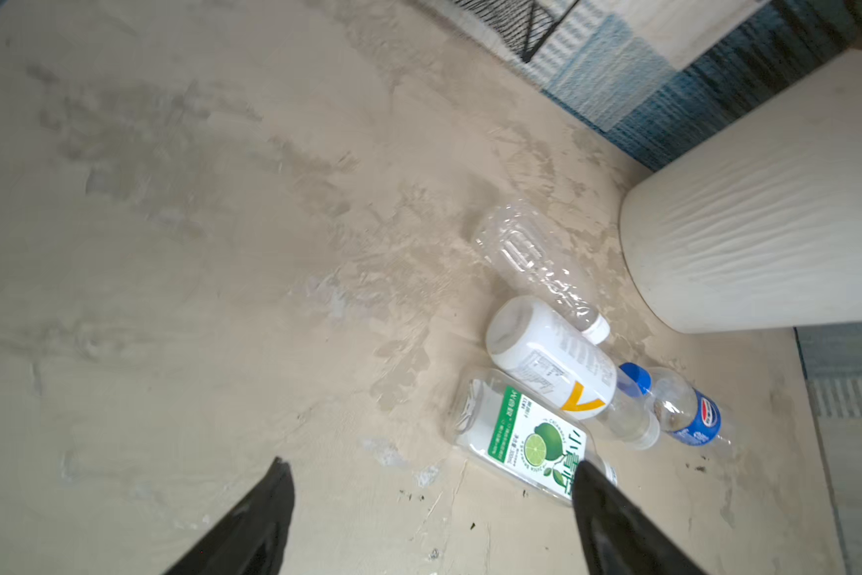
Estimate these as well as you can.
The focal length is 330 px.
depth of the lime label at pixel (538,445)
Measure in cm.
26.9 cm.
The lime label at pixel (538,445), left or right of the fingertips, and how much in cm?
8.3 cm right.
